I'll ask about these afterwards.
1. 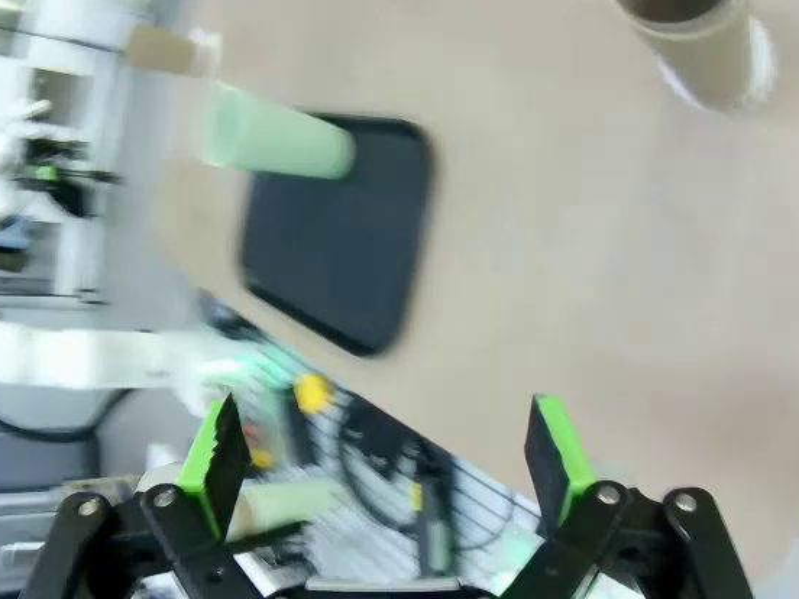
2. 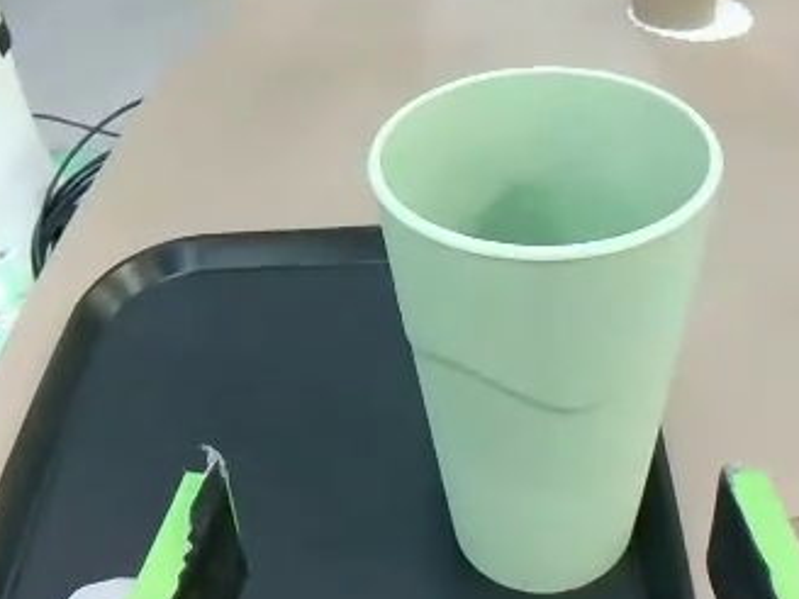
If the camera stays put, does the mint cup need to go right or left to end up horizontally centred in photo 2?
Left.

